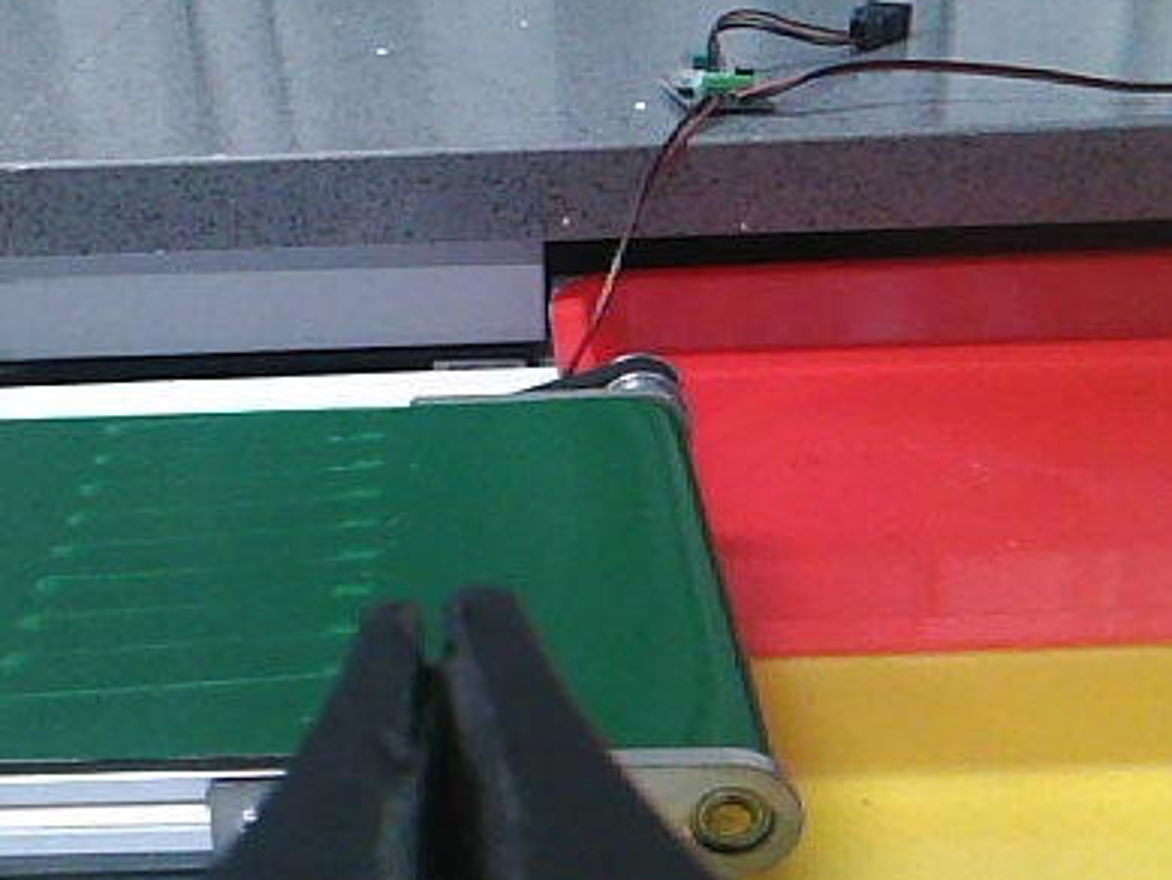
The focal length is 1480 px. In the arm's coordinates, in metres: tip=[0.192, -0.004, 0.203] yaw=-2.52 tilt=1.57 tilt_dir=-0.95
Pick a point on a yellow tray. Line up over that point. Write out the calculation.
Yellow tray: at (1086, 857)
Going straight down, the gripper lands: below the image
Error right in the image ≈ 0.135 m
Error up in the image ≈ 0.183 m
Image right, in the arm's axes = (cos(yaw), sin(yaw)) = (cos(-2.52), sin(-2.52)) = (-0.813, -0.582)
Image up, in the arm's axes = (-sin(yaw), cos(yaw)) = (0.582, -0.813)
Move = error right × image right + error up × image up = 0.135 × (-0.813, -0.582) + 0.183 × (0.582, -0.813) = (-0.003, -0.227) m
New position = tip + move = (0.192, -0.004) + (-0.003, -0.227) = (0.189, -0.231) m
Length of the move = √((-0.003)² + (-0.227)²) = 0.227 m
Already lined up (within 0.02 m)? 0.227 ≥ 0.02, so no
